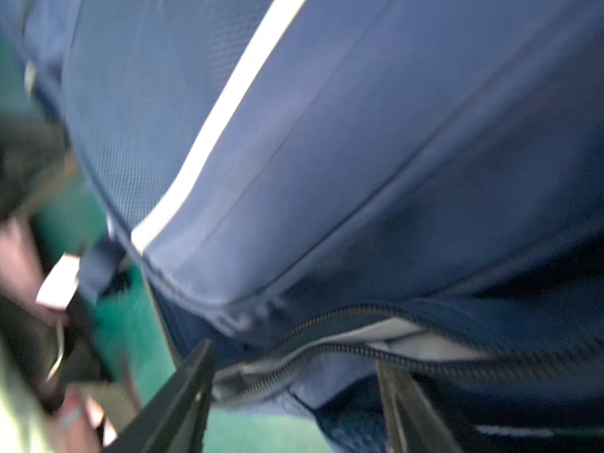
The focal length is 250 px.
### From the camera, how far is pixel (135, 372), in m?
Maybe 0.235 m.

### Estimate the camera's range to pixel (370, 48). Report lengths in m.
0.063 m from the camera.

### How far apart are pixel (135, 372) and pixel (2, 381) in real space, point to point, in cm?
11.6 cm or so.

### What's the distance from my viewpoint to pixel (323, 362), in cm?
That's 10.5 cm.

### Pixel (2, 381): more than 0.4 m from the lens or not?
no

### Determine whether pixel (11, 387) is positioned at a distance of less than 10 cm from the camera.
no

